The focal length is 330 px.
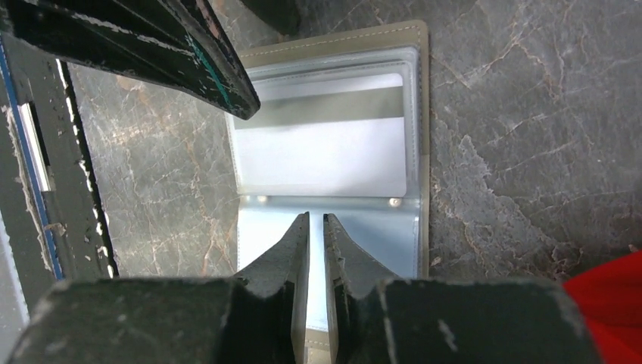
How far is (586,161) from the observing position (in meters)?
0.131

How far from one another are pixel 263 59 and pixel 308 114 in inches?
1.65

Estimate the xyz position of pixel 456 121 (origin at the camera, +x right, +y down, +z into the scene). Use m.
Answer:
(0.061, -0.027, 0.146)

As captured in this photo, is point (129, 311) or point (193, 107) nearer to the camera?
point (129, 311)

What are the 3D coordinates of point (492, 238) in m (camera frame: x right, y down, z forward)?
(0.078, 0.025, 0.147)

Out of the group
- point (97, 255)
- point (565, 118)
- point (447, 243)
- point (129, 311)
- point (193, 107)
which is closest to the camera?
point (129, 311)

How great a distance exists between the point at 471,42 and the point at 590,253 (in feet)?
0.332

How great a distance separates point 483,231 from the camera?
0.148 m

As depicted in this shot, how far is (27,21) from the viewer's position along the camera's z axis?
0.102 meters

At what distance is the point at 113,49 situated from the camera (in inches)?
4.57

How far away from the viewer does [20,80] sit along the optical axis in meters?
0.252

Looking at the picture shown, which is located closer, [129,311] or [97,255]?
[129,311]

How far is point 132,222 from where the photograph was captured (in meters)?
0.229

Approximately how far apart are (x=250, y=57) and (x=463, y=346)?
0.177 metres

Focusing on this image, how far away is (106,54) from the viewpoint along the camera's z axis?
115 millimetres

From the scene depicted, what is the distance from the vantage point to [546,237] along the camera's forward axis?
139 millimetres

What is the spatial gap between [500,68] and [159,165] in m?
0.200

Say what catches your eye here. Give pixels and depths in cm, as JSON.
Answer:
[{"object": "pale credit card", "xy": [325, 155], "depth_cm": 16.3}]
